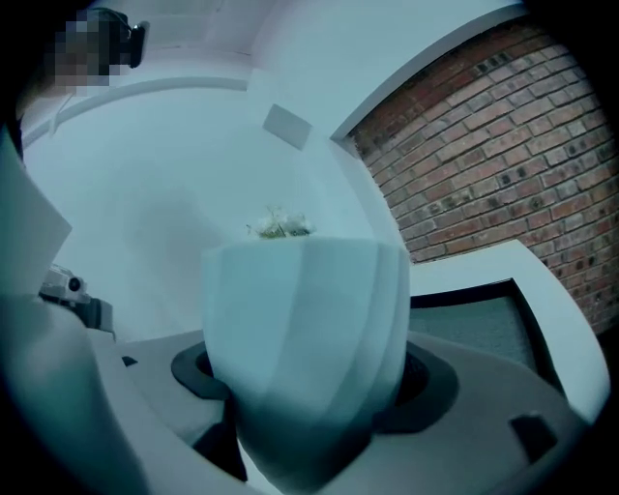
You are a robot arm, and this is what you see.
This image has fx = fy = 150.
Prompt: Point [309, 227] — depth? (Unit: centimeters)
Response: About 36.6 cm from the camera.

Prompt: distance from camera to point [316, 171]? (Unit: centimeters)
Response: Looks like 63.2 cm.

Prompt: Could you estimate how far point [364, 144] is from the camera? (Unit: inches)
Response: 23.7 in from the camera.

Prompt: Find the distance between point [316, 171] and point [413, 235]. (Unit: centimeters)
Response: Approximately 53.0 cm.

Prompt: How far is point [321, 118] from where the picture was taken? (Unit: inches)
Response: It's about 21.7 in away.

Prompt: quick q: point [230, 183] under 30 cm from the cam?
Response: no

